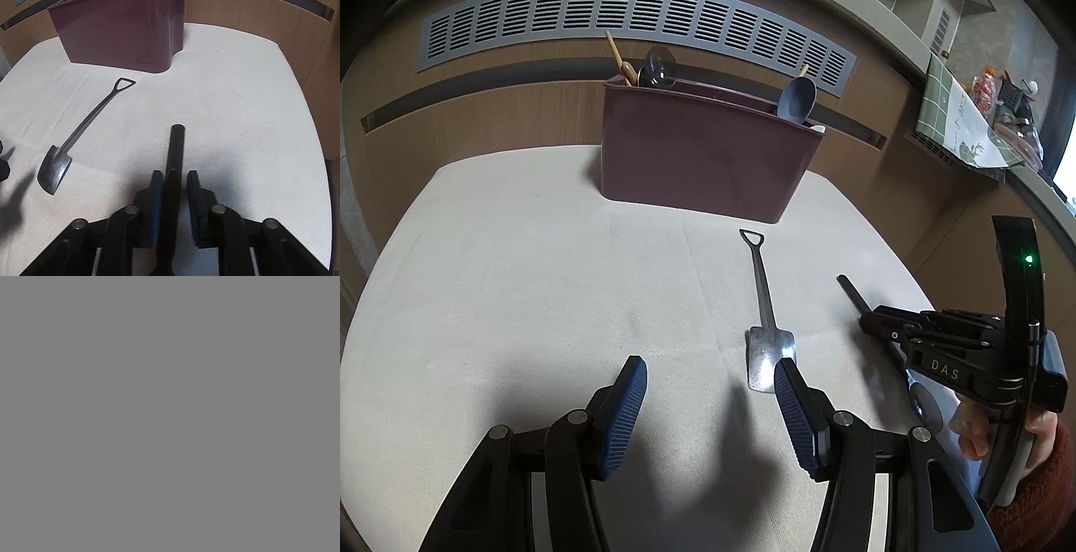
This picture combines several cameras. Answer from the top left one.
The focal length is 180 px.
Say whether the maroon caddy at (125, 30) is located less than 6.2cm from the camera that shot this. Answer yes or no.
No.

